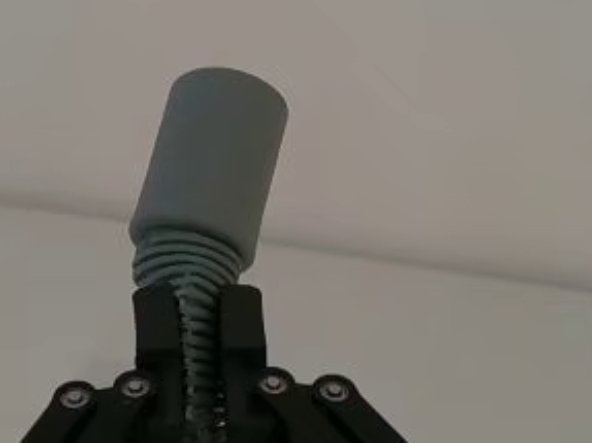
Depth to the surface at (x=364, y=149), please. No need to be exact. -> About 448 millimeters from the camera.
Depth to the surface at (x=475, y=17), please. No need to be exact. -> About 404 millimeters from the camera.
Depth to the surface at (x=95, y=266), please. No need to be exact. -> About 447 millimeters from the camera.
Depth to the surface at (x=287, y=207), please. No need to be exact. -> About 473 millimeters from the camera.
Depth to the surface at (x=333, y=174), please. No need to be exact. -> About 458 millimeters from the camera.
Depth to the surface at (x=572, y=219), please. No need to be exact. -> About 468 millimeters from the camera.
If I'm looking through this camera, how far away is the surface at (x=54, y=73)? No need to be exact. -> Maybe 444 millimeters.
